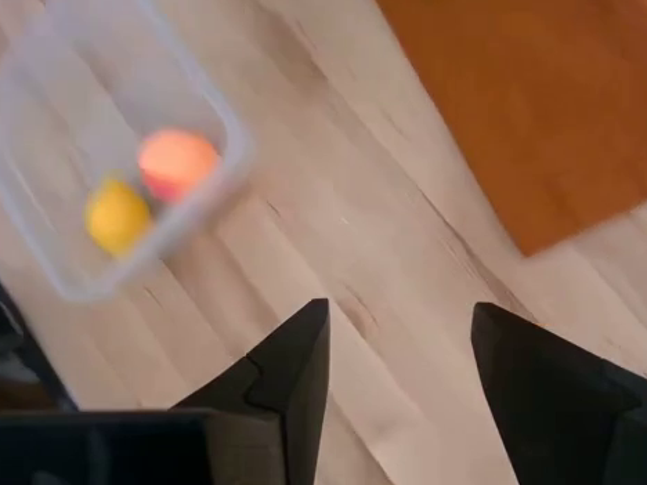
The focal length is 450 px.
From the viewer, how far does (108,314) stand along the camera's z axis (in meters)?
0.376

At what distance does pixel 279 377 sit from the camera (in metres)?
0.068

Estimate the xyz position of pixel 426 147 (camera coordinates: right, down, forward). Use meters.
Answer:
(0.066, -0.061, 0.285)

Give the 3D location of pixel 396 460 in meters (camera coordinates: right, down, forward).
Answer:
(0.049, 0.147, 0.297)

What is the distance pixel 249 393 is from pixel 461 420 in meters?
0.257

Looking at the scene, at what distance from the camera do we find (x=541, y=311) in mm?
264

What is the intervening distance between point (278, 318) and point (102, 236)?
0.136m

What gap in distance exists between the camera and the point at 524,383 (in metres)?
0.080

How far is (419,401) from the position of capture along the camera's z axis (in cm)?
29.1

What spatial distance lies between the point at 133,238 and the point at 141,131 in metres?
0.089

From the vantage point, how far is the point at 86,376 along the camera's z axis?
38.6cm

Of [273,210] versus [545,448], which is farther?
[273,210]

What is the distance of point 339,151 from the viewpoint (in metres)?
0.305

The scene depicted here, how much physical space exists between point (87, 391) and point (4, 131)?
23.9cm

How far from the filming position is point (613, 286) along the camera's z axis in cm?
25.0

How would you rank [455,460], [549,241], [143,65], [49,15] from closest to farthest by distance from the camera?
[549,241], [455,460], [143,65], [49,15]

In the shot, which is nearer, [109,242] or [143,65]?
[109,242]

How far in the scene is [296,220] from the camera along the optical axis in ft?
1.039

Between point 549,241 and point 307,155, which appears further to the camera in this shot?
point 307,155

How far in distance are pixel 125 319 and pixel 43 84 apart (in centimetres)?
21.2

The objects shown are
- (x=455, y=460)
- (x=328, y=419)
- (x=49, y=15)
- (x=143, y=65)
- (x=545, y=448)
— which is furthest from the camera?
(x=49, y=15)

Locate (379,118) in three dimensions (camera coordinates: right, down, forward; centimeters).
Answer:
(3.7, -8.2, 29.5)

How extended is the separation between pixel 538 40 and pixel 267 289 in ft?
0.776
